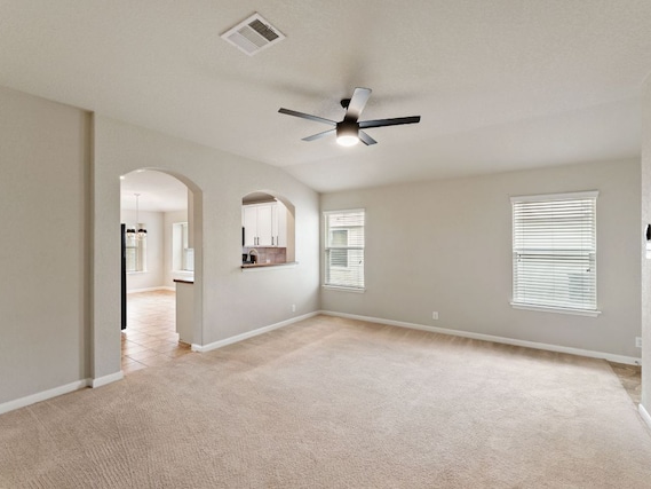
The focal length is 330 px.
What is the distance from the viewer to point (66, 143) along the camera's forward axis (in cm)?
322

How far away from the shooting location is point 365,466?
2138 mm

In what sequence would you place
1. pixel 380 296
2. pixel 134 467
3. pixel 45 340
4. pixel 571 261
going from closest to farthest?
pixel 134 467 → pixel 45 340 → pixel 571 261 → pixel 380 296

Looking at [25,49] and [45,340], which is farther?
[45,340]

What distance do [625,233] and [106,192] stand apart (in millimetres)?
5866

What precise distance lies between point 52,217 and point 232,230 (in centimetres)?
205

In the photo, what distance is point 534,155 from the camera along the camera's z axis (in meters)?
4.16

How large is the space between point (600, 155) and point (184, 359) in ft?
18.4

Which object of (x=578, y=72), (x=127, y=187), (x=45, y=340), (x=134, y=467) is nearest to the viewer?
(x=134, y=467)

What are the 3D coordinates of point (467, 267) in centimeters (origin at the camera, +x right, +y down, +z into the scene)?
(216, 35, 504)

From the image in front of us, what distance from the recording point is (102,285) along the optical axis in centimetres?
343

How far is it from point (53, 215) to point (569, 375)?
5461 millimetres

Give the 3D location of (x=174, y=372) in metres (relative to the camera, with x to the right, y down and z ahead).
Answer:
(-1.67, 1.42, 3.72)

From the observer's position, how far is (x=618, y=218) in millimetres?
3991

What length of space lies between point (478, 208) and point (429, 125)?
1.86 meters

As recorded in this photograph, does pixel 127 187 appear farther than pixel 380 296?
Yes

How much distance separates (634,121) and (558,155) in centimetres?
81

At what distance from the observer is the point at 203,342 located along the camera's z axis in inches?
173

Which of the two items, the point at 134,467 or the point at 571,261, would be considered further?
the point at 571,261

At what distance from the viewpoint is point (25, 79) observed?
8.97 feet

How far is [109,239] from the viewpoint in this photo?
3472 mm

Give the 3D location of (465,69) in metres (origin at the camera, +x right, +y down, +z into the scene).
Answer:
(1.06, -1.32, 2.51)

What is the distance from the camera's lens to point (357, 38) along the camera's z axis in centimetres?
217
